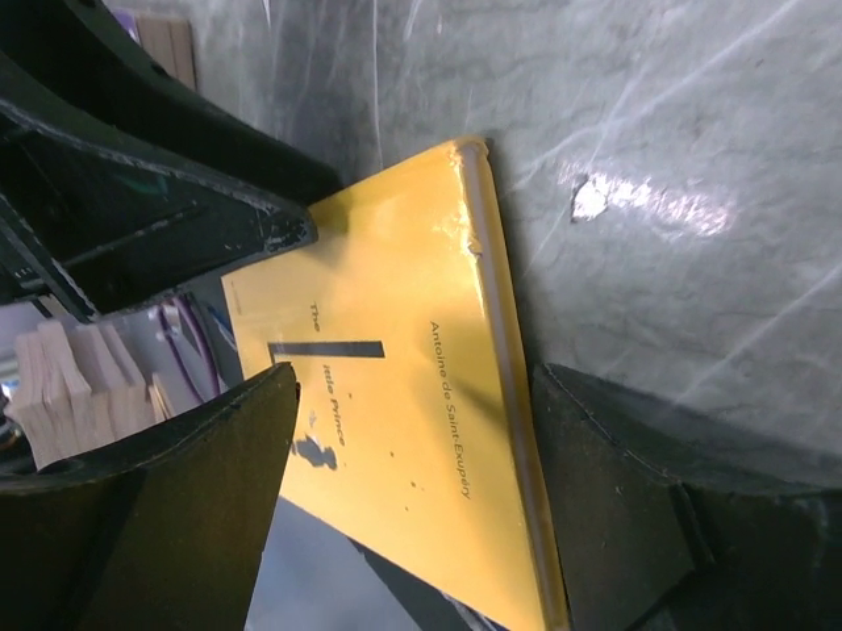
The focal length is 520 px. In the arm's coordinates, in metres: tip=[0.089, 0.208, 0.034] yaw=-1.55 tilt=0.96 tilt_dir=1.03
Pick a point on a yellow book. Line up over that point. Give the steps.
Yellow book: at (390, 316)
Spot straight below the gripper: (447, 362)
Gap right in the image: about -0.029 m
Gap up in the image: about 0.006 m
Image right, in the arm's axes = (cos(yaw), sin(yaw)) = (cos(-1.55), sin(-1.55)) = (0.021, -1.000)
Image up, in the arm's axes = (-sin(yaw), cos(yaw)) = (1.000, 0.021)
Move = gap right * image right + gap up * image up = -0.029 * (0.021, -1.000) + 0.006 * (1.000, 0.021) = (0.005, 0.029) m
New position = tip + move = (0.089, 0.208) + (0.005, 0.029) = (0.094, 0.237) m
Length of the move = sqrt(0.005^2 + 0.029^2) = 0.029 m
Lined up before the move (within 0.02 m)? 0.029 >= 0.02, so no
